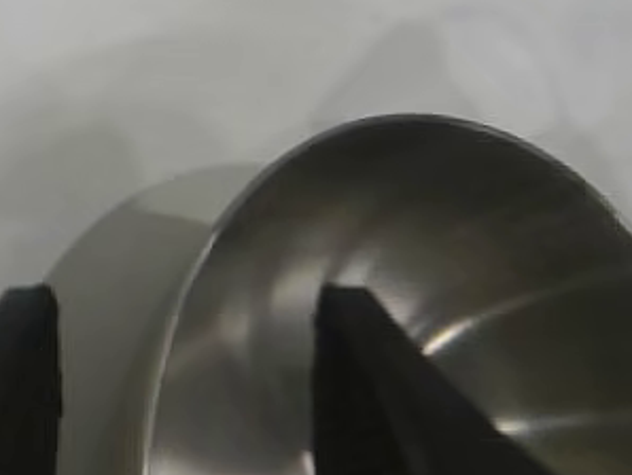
Q: What's the z-distance of point [213, 147] from the camera? [inches]
A: 14.7
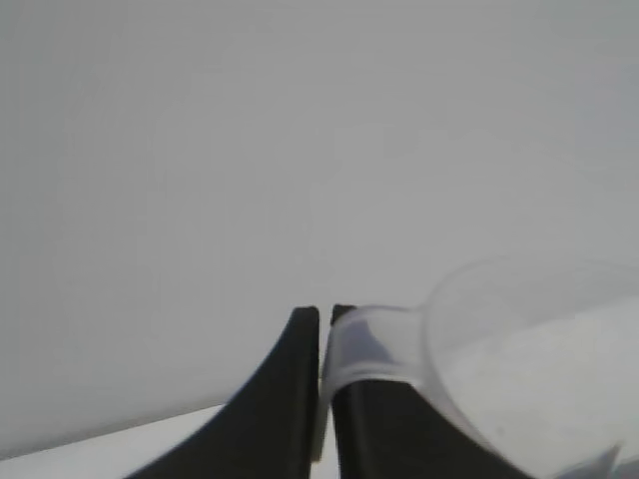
Q: What's the z-distance of point [416, 255] from the camera? [inches]
A: 17.2
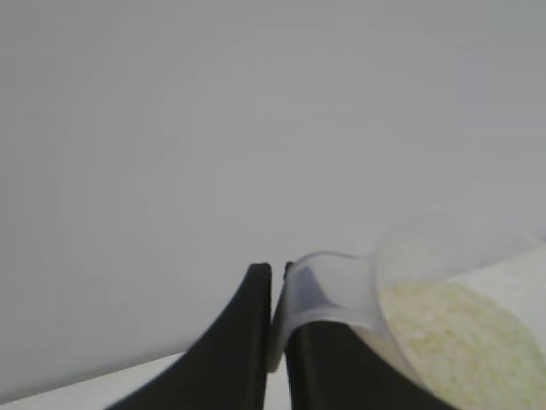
Q: What's the z-distance of point [362, 102] from the camera? [inches]
A: 15.0
